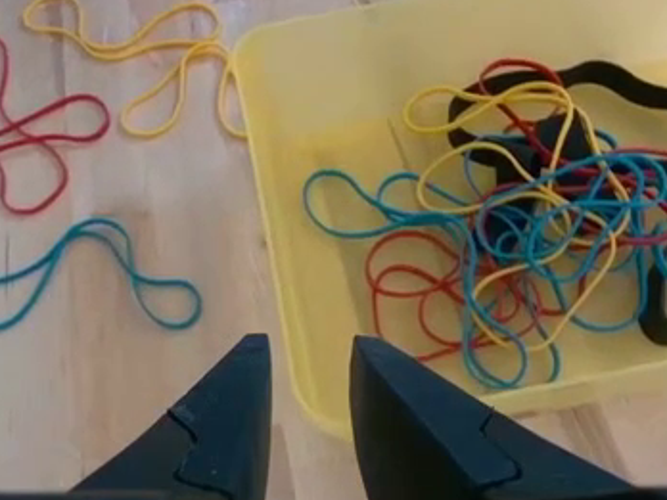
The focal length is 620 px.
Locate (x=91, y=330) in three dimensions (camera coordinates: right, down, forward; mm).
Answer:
(-115, 38, 285)

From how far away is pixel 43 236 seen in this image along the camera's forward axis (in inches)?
12.16

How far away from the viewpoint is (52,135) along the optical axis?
1.106 feet

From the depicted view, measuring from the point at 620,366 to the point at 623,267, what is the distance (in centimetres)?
4.5

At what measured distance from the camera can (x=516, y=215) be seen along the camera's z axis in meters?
0.290

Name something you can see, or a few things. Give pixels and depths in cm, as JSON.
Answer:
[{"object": "bin", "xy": [294, 102], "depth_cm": 32.0}]

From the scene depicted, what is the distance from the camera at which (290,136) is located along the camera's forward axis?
1.095ft

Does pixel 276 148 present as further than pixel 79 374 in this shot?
Yes

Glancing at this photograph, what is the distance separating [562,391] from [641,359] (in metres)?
0.054

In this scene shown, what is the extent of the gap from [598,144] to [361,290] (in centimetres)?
13.1

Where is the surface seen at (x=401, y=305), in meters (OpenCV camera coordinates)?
(0.030, 0.025, 0.290)

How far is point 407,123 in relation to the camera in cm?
33.4

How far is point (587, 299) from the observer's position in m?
0.289

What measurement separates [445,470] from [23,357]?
264mm

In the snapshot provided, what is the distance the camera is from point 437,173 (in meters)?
0.323

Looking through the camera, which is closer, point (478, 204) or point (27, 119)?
point (478, 204)

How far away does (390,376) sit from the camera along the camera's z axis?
88mm

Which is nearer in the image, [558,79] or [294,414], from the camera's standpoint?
[294,414]
